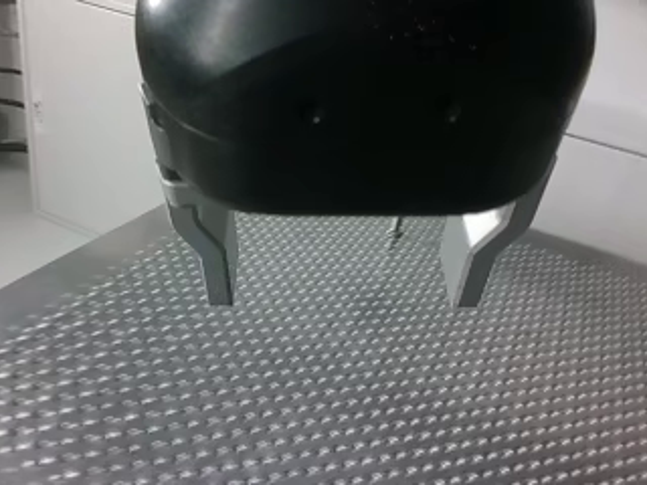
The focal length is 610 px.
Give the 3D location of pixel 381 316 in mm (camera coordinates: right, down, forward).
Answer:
(56, 72, 600)

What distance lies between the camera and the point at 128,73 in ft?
5.15

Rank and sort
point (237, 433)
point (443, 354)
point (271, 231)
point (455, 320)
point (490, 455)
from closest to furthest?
point (237, 433)
point (490, 455)
point (443, 354)
point (455, 320)
point (271, 231)

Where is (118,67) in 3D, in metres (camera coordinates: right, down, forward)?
(-0.526, -0.448, 1.572)

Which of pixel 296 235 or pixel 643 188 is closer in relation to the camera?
pixel 296 235

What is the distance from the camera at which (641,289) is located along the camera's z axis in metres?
0.75

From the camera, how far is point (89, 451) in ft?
1.30

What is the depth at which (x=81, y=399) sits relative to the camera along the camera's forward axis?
0.43 meters

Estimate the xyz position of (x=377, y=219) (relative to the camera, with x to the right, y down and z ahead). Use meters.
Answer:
(0.069, -0.030, 0.794)

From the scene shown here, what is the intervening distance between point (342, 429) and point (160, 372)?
0.486 ft

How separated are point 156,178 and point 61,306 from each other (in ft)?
3.92

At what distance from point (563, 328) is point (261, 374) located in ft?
1.09

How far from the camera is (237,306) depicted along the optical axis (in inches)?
22.49

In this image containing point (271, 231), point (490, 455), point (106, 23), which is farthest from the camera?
point (106, 23)

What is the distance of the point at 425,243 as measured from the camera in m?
0.76

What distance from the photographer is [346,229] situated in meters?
0.75

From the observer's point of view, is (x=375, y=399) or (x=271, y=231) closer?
(x=375, y=399)

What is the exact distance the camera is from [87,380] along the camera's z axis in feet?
1.48

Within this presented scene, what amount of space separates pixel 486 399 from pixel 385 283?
0.579 ft

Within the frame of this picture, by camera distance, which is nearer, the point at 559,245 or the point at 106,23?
the point at 559,245

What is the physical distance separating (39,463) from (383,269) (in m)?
0.40

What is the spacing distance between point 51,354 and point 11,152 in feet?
6.33

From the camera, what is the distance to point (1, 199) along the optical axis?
2.01 m
